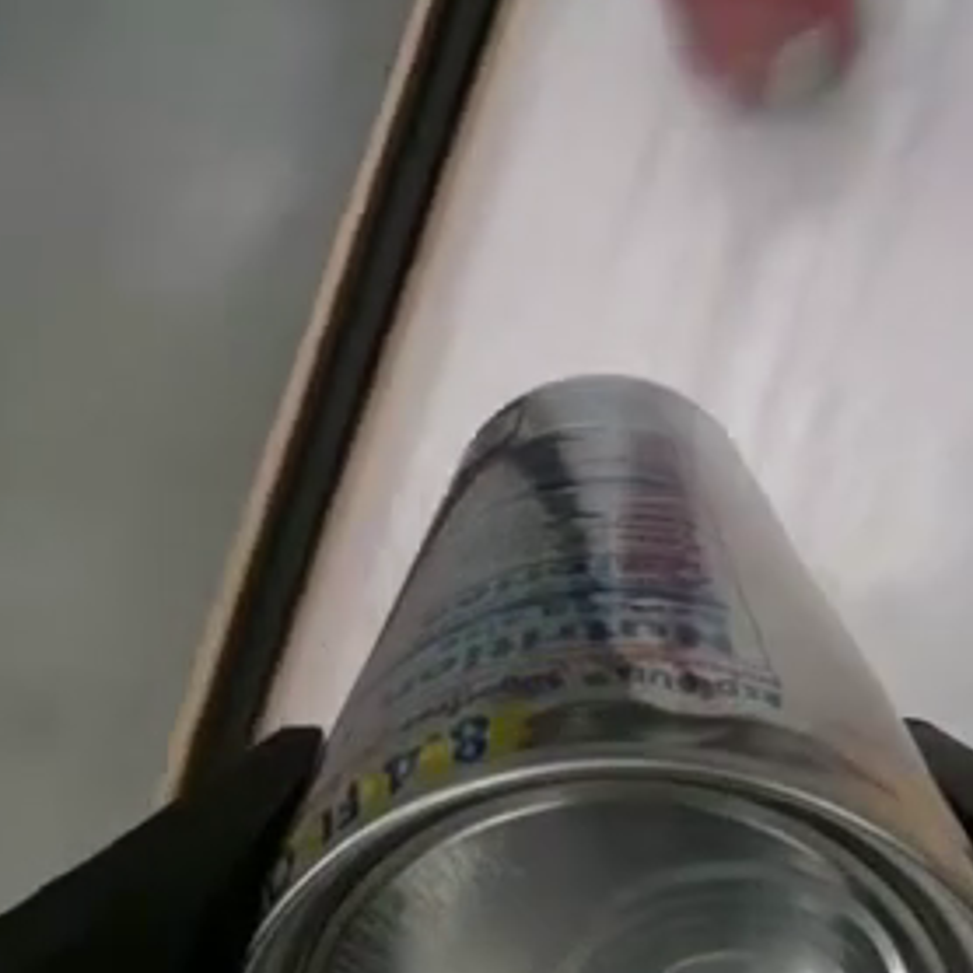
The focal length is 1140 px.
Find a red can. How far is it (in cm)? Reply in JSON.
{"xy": [761, 5], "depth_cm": 32.6}
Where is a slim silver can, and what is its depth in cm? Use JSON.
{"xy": [642, 806], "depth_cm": 7.2}
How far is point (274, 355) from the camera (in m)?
1.403
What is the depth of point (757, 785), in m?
0.071
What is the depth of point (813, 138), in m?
0.399
